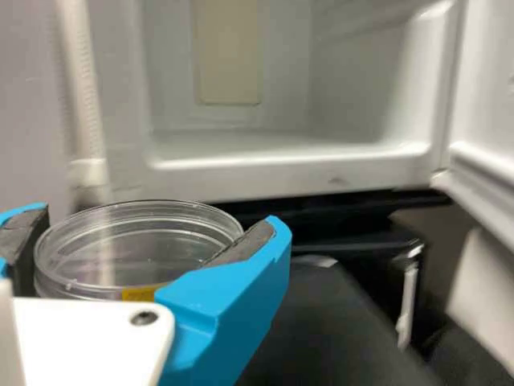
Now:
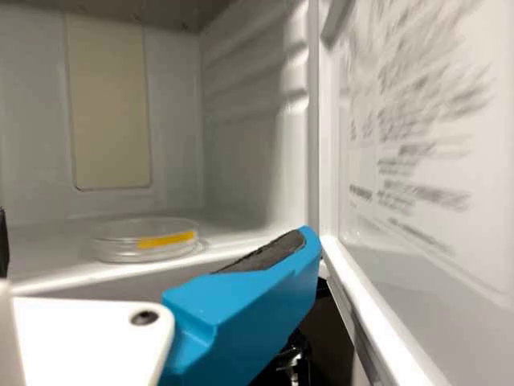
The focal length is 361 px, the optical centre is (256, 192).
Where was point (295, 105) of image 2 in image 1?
[431, 10]
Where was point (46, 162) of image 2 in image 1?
[173, 77]
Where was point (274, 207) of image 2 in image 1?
[391, 120]
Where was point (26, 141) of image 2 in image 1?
[158, 56]
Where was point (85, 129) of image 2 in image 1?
[206, 45]
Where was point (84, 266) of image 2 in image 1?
[231, 155]
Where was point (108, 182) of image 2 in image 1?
[223, 98]
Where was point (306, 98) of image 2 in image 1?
[446, 2]
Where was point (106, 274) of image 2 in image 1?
[253, 160]
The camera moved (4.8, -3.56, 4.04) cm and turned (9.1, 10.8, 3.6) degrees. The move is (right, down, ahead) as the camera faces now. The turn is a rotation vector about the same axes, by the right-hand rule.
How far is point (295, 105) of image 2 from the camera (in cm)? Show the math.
In image 1: (431, 10)
Lens distortion: small
Without the rotation = (431, 10) rotated by (-9.1, -10.8, -3.6) degrees = (337, 79)
Shift in x = 337 − 295 = 42 px
Pixels from centre = 337 − 256 = 81 px
Depth = (focal length × move right − pixels from centre × move ahead) / shift = (361 × 4.8 − 81 × 4.04) / 42 = (1732.8 − 327.24) / 42 = 1405.56 / 42 = 33.5 cm
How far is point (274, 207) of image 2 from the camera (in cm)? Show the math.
In image 1: (391, 120)
Lens distortion: small
Without the rotation = (391, 120) rotated by (-9.1, -10.8, -3.6) degrees = (313, 175)
Shift in x = 313 − 274 = 39 px
Pixels from centre = 313 − 256 = 57 px
Depth = (focal length × move right − pixels from centre × move ahead) / shift = (361 × 4.8 − 57 × 4.04) / 39 = (1732.8 − 230.28) / 39 = 1502.52 / 39 = 38.5 cm
